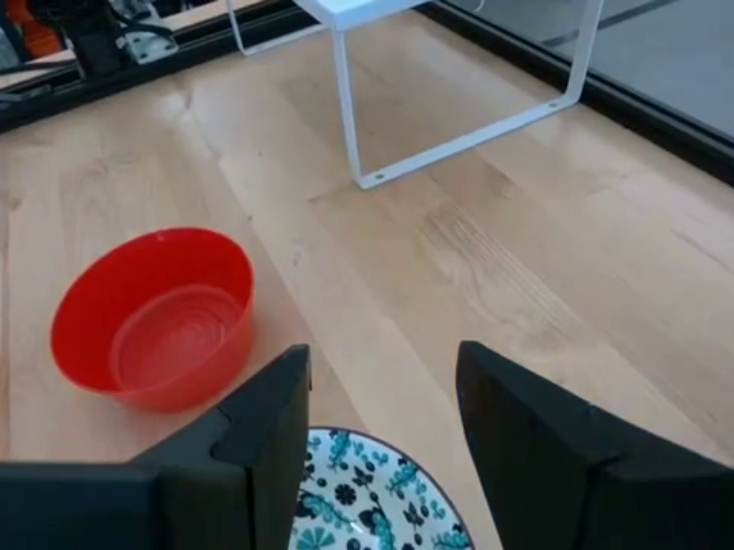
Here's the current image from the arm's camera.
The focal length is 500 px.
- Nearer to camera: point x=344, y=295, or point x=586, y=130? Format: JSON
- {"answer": "point x=344, y=295"}
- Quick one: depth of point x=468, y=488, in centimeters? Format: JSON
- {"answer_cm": 23.5}
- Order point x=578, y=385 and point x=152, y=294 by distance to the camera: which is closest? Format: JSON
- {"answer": "point x=578, y=385"}
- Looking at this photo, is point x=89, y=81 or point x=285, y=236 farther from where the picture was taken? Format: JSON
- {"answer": "point x=89, y=81"}
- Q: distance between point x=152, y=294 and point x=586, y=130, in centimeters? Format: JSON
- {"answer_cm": 35.8}
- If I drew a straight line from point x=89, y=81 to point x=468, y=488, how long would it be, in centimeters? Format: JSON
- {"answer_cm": 56.7}
